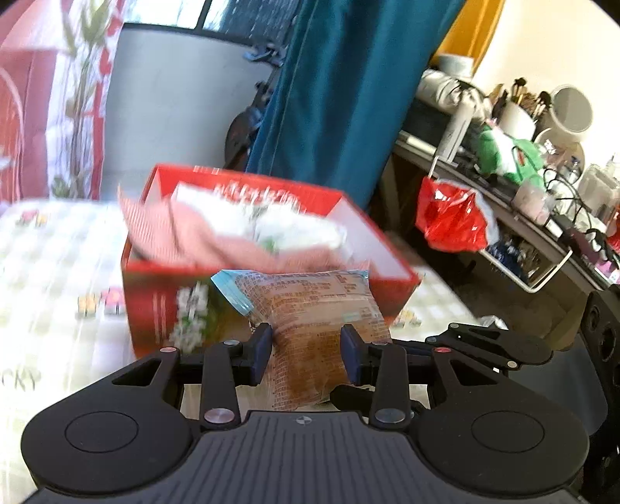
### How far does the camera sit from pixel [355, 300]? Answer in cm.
17.5

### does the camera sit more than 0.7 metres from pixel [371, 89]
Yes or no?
No.

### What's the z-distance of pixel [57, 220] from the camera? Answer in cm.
36.7

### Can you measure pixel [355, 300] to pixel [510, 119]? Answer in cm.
90.7

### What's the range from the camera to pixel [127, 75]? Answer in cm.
129.8

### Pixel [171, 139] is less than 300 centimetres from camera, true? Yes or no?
Yes.

